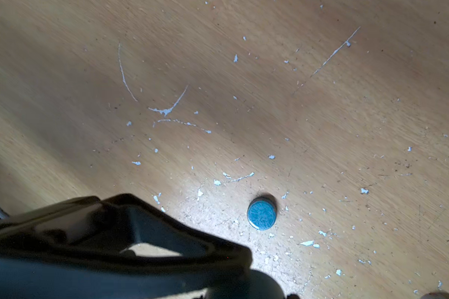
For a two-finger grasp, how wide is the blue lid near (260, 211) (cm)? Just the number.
3.1
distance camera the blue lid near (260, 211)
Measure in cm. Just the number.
27.6
